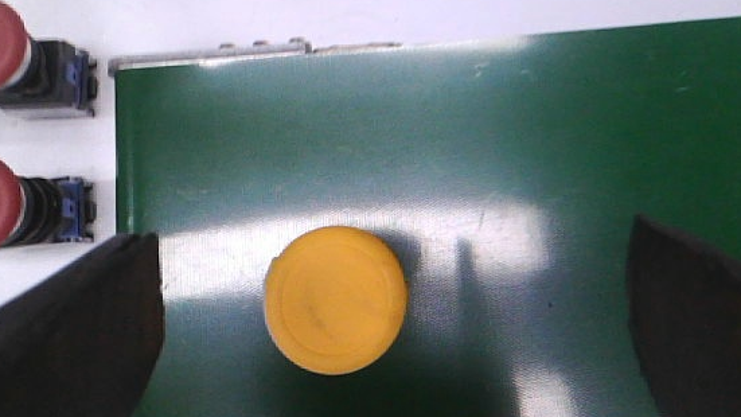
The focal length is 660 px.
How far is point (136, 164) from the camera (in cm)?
25.0
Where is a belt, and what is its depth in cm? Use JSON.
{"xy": [566, 139], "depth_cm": 25.5}
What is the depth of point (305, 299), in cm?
17.9
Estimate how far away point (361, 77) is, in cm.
25.7
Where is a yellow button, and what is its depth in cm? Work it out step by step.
Location: (335, 297)
Edge pixels: (336, 226), (336, 374)
Apparent size = 374 − 226 = 148 px
Real size ≈ 3.9 cm
Depth = focal length × real size ÷ apparent size = 660 × 3.9 ÷ 148 = 17.4 cm
